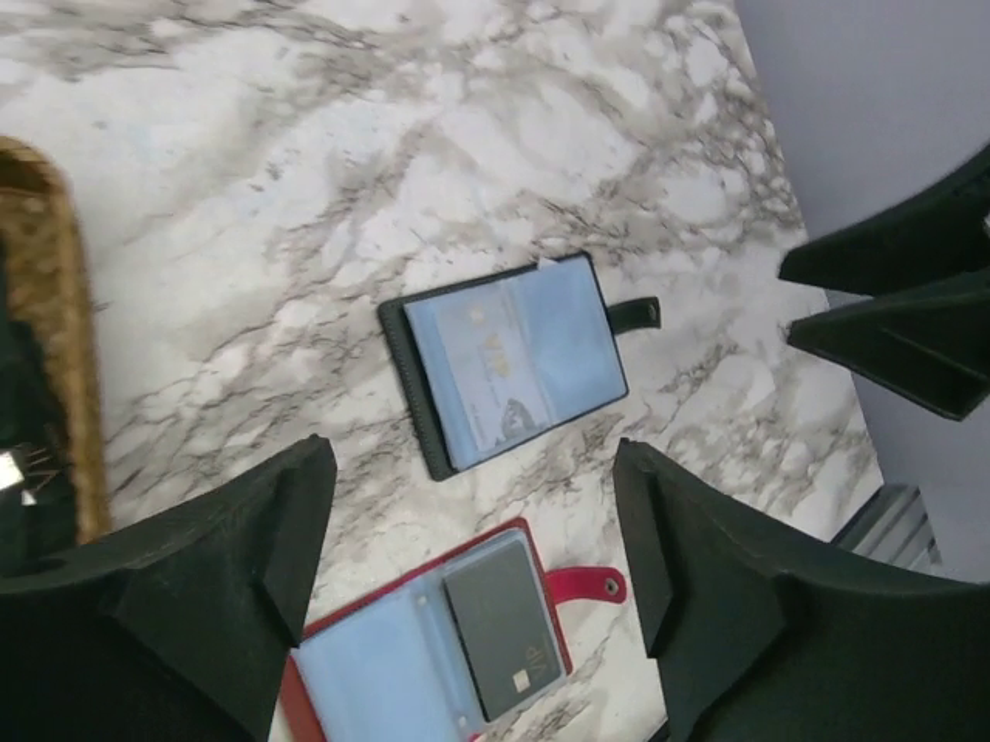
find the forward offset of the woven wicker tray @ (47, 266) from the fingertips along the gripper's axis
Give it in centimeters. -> 11.5 cm
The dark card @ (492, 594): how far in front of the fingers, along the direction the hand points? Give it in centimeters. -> 4.4 cm
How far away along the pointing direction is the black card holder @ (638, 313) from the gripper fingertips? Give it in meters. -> 0.216 m
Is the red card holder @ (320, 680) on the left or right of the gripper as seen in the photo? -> left
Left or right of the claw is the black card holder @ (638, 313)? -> right
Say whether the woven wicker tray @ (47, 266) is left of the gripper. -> yes
